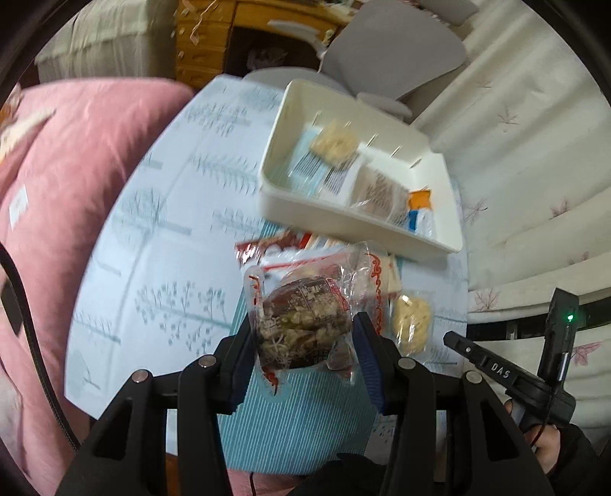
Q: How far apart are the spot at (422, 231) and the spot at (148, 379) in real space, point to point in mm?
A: 392
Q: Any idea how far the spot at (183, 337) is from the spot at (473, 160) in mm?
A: 696
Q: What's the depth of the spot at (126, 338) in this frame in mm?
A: 214
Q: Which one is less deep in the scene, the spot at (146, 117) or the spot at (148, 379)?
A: spot at (148, 379)
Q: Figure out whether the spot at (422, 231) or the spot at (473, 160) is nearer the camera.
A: spot at (422, 231)
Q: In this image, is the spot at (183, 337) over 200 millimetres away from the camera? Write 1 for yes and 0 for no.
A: 1
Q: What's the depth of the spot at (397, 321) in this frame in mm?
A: 310
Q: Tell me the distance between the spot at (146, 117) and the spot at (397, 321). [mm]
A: 726
